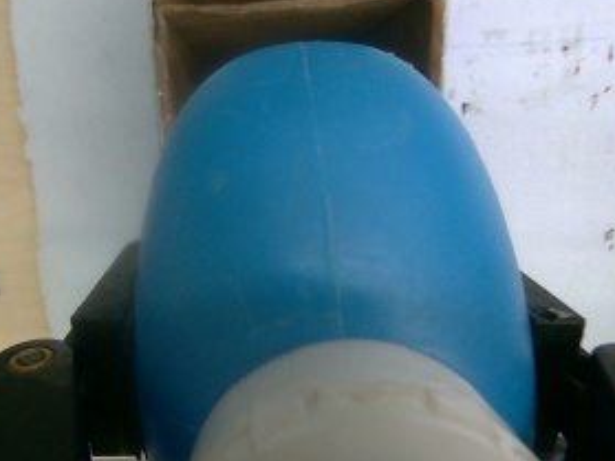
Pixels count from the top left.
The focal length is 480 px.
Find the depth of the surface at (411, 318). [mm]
That's 67 millimetres.
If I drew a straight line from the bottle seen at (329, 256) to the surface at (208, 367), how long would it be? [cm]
It's about 2.3 centimetres.
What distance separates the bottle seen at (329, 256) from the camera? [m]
It's 0.067 metres away.
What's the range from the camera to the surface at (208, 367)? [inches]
Somewhere near 2.6 inches.
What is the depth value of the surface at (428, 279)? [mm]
It's about 69 millimetres away.
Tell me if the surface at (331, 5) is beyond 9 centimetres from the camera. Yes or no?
Yes
